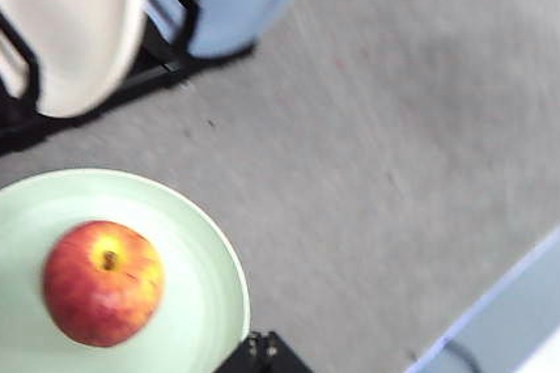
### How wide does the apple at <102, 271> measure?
7.4 centimeters

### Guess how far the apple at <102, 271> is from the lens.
34.5 centimeters

